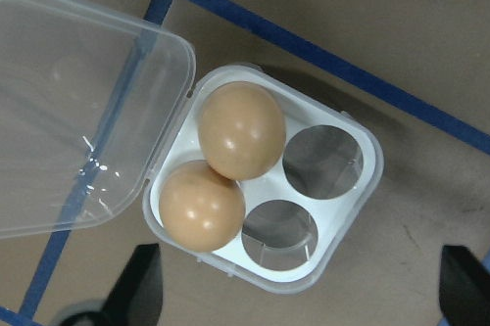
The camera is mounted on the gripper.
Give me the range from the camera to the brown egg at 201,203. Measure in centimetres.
20.9 cm
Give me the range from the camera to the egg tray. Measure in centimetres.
23.8 cm
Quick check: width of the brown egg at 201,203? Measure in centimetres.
4.3 cm
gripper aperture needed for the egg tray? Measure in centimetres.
10.4 cm
